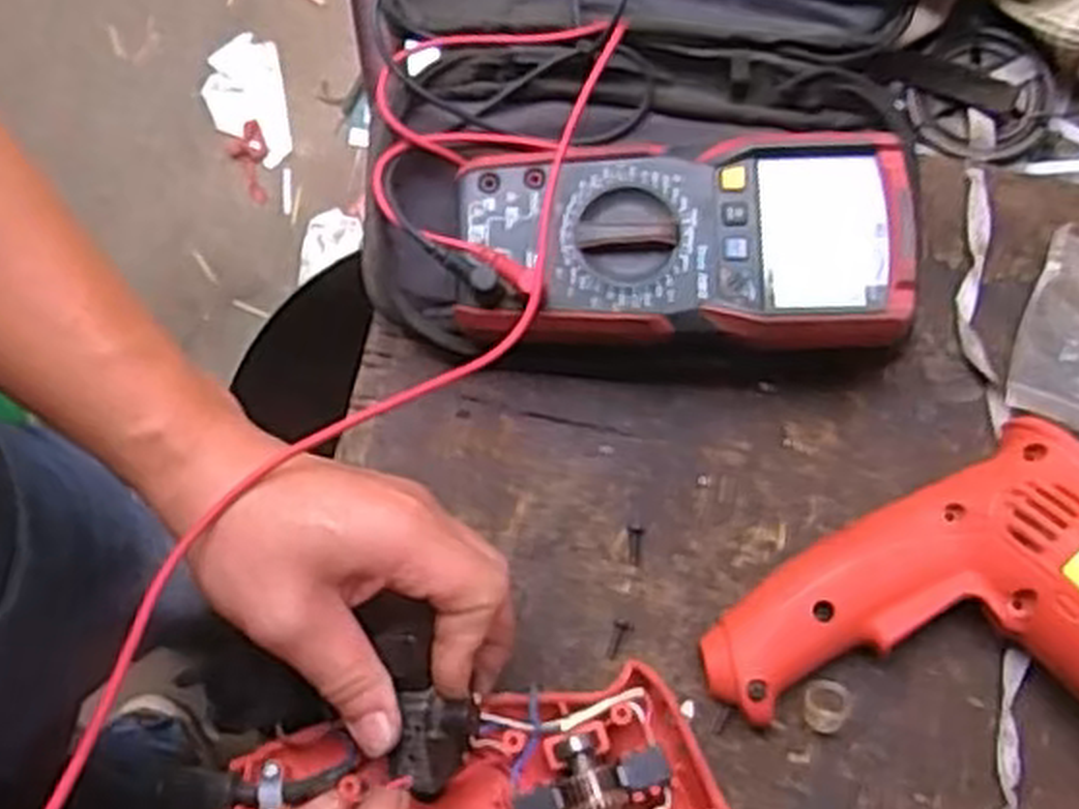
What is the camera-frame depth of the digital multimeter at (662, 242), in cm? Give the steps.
Edge pixels: (464, 242), (916, 242)
Physical span across the view ≈ 18.7 cm
Span in the image = 916 - 464 = 452 px
Focal length ≈ 1090 px
Distance = focal length × physical span / span in the image = 1090 × 18.7 / 452 = 45.1 cm
